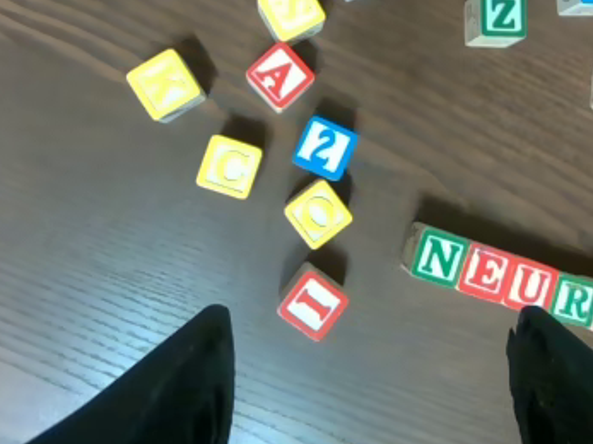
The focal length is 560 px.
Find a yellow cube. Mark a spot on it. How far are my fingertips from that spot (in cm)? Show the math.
Where the fingertips would meet: pixel (362, 338), depth ≈ 9.5 cm
Yellow cube: pixel (317, 212), depth ≈ 31.8 cm
Ahead = object depth − fingertip depth = 31.8 − 9.5 = 22.3 cm
Right of the fingertips ≈ -2.8 cm
Down from the fingertips ≈ 0.6 cm
Distance = √(ahead² + right² + down²) = √(22.3² + (-2.8)² + 0.6²) = 22.5 cm
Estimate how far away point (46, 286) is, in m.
0.322
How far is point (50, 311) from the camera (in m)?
0.322
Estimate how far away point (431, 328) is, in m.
0.358
